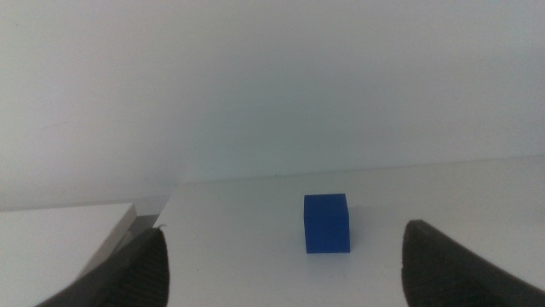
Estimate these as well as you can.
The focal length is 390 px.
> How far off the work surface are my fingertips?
209 mm
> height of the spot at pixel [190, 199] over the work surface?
0 mm
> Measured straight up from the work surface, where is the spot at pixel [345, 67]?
172 mm
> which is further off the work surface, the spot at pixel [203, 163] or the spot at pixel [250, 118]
the spot at pixel [250, 118]
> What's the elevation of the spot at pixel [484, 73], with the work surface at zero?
144 mm
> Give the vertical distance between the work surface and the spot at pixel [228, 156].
43 mm
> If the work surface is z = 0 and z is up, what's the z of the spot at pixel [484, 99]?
105 mm
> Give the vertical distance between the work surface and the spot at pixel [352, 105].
113 mm
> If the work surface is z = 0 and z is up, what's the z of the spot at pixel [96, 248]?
0 mm
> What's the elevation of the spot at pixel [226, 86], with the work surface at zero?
161 mm
